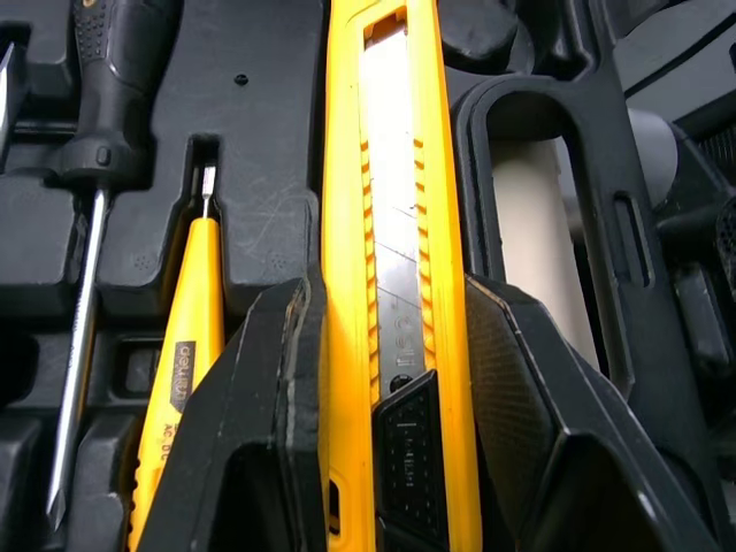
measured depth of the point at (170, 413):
10 centimetres
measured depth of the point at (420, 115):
11 centimetres
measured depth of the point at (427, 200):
10 centimetres
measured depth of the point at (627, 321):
11 centimetres
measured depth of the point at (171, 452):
6 centimetres
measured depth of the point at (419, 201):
10 centimetres
